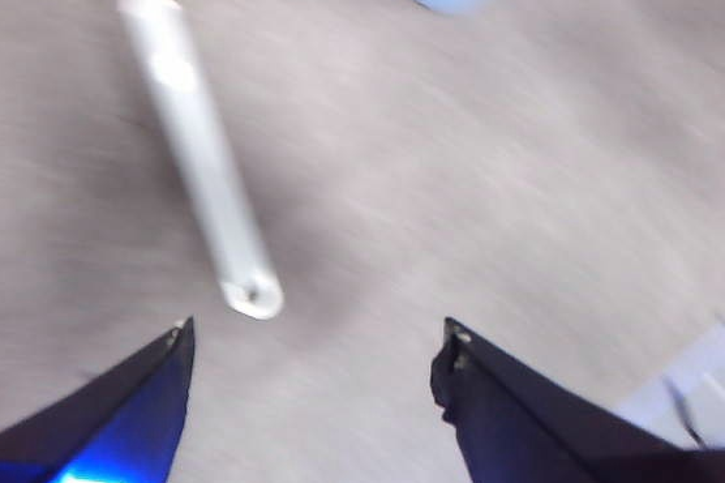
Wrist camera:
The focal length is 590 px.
What move in the gripper's own frame would carry the fingertips to the handle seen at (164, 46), in centimeters? Roughly is fine. Write numbers in words. seven centimetres to the left / five centimetres up / nineteen centimetres forward
